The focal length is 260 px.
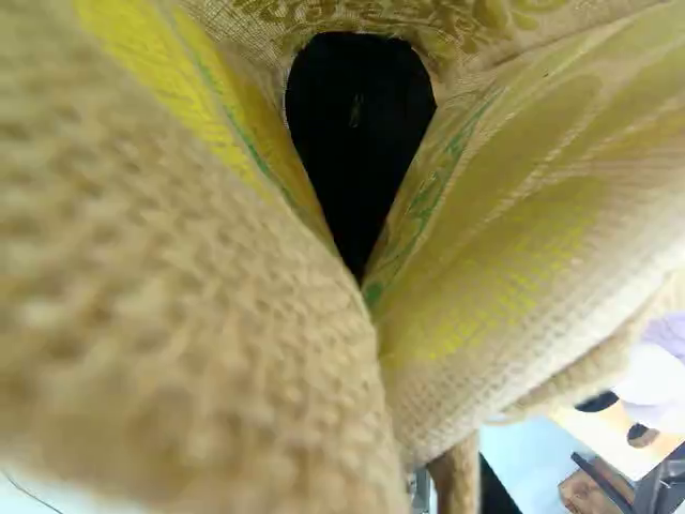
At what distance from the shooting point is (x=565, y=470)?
138.7 cm

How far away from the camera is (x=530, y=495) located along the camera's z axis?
1435mm

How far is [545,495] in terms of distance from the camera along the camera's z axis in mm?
1431
